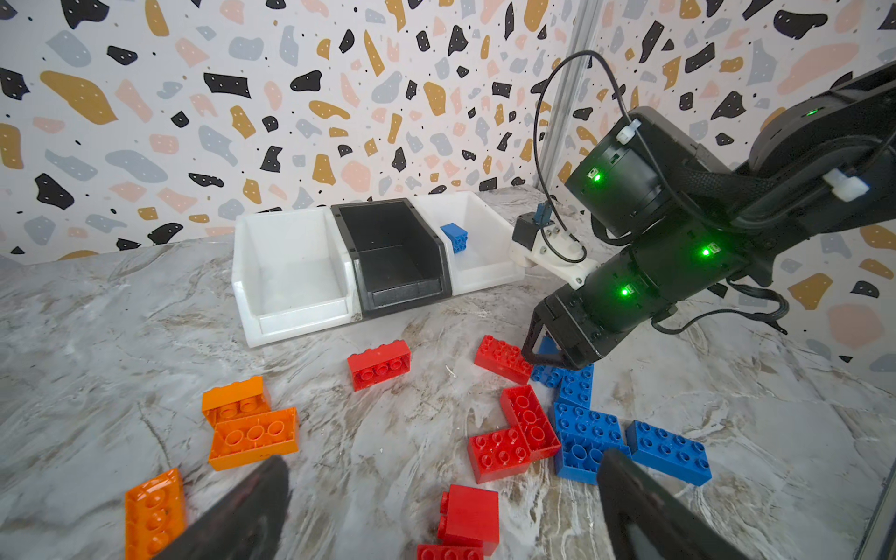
Toward the red lego at pixel (384,362), the blue lego at pixel (664,451) must move in the image in this vertical direction: up.
To get the blue lego at pixel (664,451) to the position of the blue brick at pixel (580,423), move it in camera terms 7.3cm to the left, 2.0cm up and 1.3cm forward.
Relative to the gripper, the red lego at pixel (384,362) is on the left.
